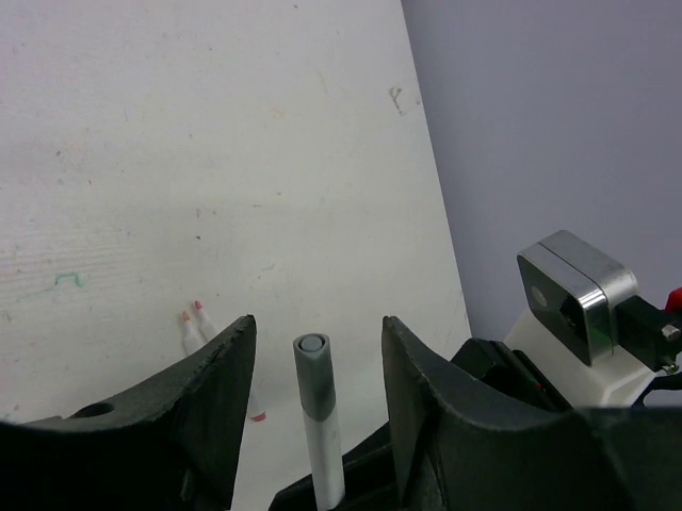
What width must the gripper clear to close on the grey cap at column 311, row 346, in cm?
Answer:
The grey cap at column 311, row 346: about 1.2 centimeters.
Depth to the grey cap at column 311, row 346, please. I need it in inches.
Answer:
The grey cap at column 311, row 346 sits about 5.2 inches away.
